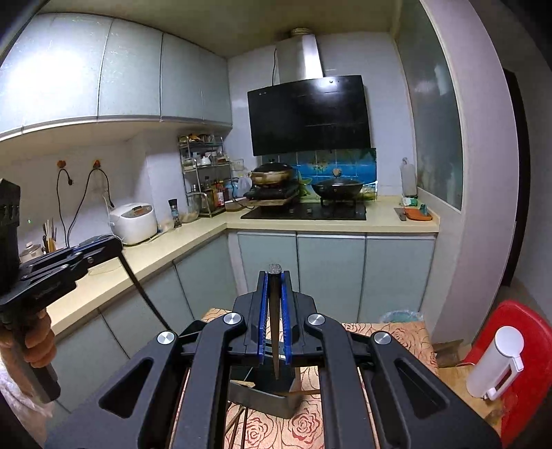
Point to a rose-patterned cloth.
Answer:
(307,424)

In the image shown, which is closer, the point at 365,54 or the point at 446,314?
the point at 446,314

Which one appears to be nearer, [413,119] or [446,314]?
[446,314]

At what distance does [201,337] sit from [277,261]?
1175 millimetres

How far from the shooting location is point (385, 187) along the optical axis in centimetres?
137.1

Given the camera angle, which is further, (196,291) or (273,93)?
(273,93)

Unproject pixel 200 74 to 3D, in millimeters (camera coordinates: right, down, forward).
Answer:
(-541, -1121, 1208)

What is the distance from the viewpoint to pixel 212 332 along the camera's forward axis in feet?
0.23

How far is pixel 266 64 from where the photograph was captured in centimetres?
135.6

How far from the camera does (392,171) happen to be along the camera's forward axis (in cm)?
131.3

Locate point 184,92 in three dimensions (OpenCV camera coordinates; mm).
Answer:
(-593, -887, 1106)

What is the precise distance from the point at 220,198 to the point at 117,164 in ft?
2.74

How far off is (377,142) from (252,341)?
1.56 m

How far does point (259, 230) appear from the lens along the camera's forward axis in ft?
3.98

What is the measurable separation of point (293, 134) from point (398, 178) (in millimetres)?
820

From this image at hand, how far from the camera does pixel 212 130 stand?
1.52 metres

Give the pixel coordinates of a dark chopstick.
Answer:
(276, 338)

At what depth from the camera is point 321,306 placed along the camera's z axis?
3.991ft

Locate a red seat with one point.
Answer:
(531, 332)

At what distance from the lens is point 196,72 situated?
116.8 cm
